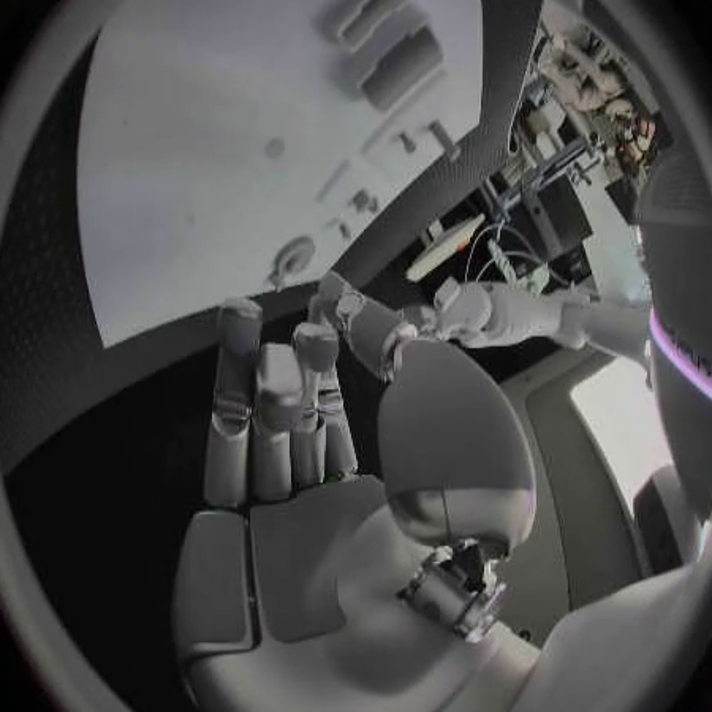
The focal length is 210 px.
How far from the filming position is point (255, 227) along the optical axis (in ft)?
0.600

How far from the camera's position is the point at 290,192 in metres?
0.176

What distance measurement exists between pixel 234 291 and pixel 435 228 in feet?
4.098

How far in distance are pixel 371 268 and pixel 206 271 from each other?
566 mm

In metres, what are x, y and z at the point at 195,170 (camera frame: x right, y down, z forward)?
(-0.101, -0.093, 0.090)

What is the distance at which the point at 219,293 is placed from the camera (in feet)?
0.749

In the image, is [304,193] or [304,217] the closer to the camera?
[304,193]

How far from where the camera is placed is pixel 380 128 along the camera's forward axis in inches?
6.42

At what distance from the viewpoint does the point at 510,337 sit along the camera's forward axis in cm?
39.9

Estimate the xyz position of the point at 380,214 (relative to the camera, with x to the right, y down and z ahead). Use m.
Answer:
(0.045, -0.210, 0.357)

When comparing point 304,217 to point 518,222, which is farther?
point 518,222

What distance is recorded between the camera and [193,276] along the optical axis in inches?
6.62

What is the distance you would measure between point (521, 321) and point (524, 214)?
950 millimetres

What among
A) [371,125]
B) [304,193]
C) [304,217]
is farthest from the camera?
[304,217]

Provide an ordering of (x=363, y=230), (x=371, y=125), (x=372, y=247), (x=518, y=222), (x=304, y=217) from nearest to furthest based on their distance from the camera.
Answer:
(x=371, y=125)
(x=304, y=217)
(x=363, y=230)
(x=372, y=247)
(x=518, y=222)

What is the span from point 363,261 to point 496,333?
1.191ft

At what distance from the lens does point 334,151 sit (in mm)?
162

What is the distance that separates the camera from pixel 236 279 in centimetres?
23.5

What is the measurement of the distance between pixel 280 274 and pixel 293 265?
27 mm

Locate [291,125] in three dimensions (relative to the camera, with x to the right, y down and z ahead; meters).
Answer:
(-0.047, -0.133, 0.114)

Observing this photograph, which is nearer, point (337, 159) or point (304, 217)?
point (337, 159)

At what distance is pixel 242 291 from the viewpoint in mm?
270

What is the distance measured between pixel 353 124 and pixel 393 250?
538 mm
